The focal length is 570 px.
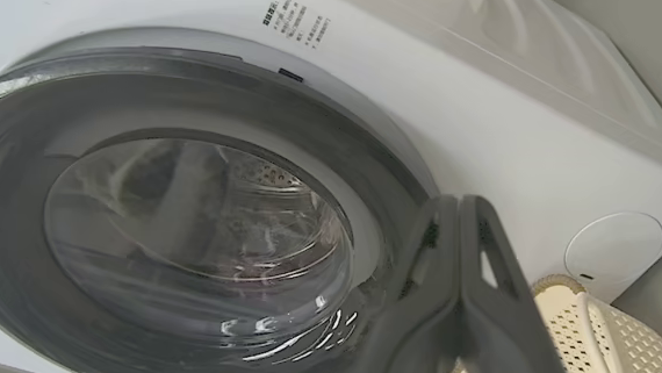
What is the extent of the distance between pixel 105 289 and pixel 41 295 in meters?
0.056

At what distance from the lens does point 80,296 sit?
0.649 meters

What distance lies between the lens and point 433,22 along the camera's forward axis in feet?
1.529

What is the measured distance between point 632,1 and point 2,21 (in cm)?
80.3

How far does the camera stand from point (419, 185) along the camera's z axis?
0.461 metres

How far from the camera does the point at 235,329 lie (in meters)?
0.690

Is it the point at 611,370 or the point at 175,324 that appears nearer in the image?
the point at 611,370

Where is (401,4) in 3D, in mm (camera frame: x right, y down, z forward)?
(56, -150, 458)

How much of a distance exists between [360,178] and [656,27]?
21.46 inches

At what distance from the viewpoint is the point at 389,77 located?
0.453 meters

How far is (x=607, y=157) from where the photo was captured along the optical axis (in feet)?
1.587

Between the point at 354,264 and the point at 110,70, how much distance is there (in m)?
0.281

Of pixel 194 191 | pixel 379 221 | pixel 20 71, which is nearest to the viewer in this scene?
pixel 20 71

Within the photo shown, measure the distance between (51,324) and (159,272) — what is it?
0.355ft

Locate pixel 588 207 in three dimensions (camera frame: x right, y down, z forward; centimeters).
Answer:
(24.6, 2.2, 52.4)

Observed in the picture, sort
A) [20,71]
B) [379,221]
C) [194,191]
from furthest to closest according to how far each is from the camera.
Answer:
1. [194,191]
2. [379,221]
3. [20,71]

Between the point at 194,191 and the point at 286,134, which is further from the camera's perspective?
the point at 194,191

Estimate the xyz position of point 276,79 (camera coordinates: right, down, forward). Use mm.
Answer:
(-38, -77, 422)

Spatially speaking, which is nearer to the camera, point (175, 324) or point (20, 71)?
point (20, 71)

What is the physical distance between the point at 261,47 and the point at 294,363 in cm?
37.1

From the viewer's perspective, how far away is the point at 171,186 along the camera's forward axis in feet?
1.964

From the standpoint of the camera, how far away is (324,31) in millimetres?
432

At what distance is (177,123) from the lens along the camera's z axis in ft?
1.554
